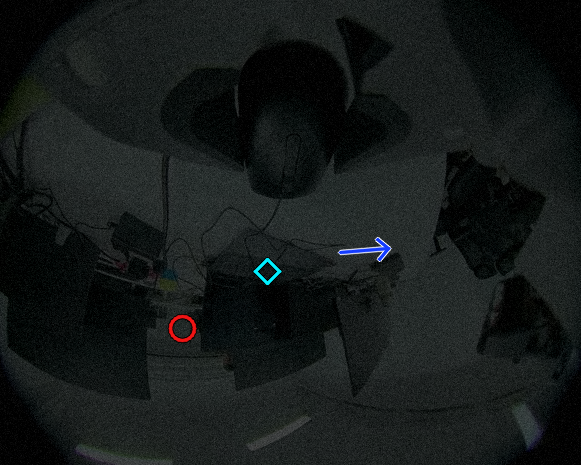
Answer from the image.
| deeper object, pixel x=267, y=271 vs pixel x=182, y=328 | pixel x=182, y=328 |
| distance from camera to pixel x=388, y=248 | 15.2 in |
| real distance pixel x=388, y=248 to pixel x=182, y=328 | 134.5 in |
